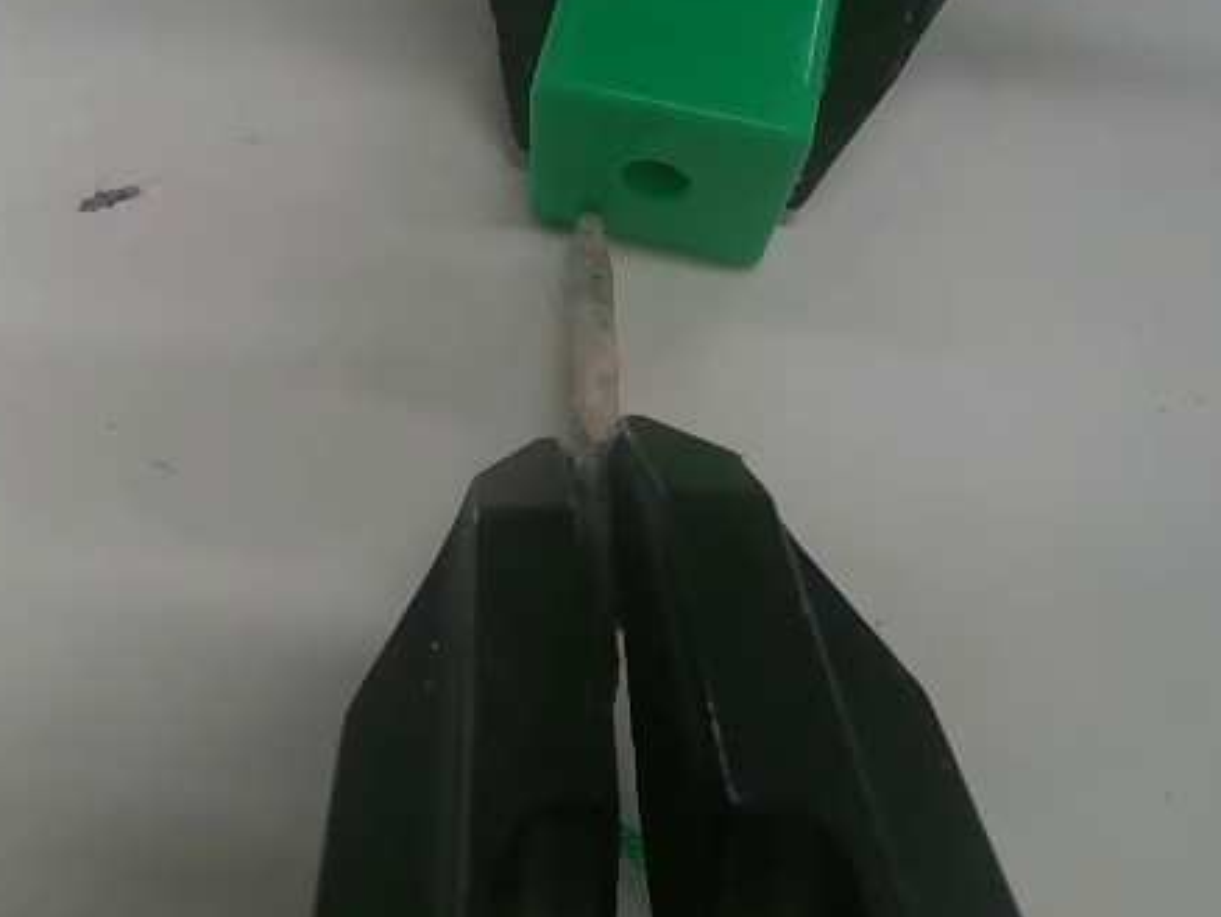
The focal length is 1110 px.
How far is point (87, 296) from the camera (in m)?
0.127
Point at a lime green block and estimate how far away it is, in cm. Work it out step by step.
Location: (678, 76)
Opposite edges: (547, 44), (818, 98)
Apparent size = √((818 - 547)² + (98 - 44)²) = 276 px
Physical size ≈ 2.7 cm
Distance from the camera = focal length · physical size / apparent size = 1110 · 2.7 / 276 = 10.9 cm
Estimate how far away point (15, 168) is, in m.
0.136
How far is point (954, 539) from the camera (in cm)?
11.4
